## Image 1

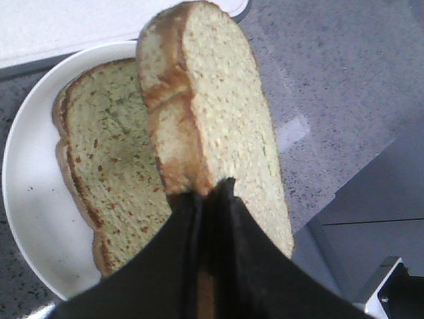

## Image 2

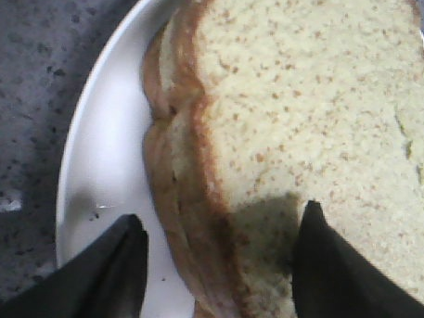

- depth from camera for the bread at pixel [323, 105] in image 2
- about 137 mm
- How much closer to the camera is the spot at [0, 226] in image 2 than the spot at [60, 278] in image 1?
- 76 mm
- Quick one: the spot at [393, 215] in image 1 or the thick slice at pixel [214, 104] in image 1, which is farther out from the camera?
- the spot at [393, 215] in image 1
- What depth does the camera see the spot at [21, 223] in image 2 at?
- about 131 mm
